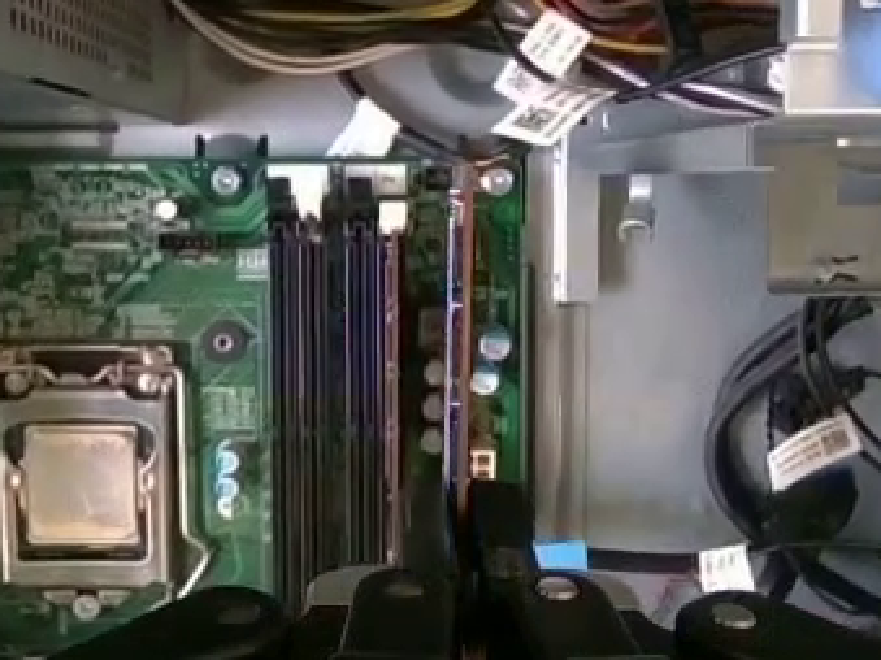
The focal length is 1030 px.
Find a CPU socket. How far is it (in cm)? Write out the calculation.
Pixel: (94, 487)
Endpoints: (87, 347), (105, 588)
Apparent size = sqrt((105 - 87)^2 + (588 - 347)^2) = 242 px
Physical size: about 6.6 cm
Depth = focal length * physical size / apparent size = 1030 * 6.6 / 242 = 28.1 cm
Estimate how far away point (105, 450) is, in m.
0.274
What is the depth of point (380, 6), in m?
0.277
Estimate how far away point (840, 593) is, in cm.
27.8
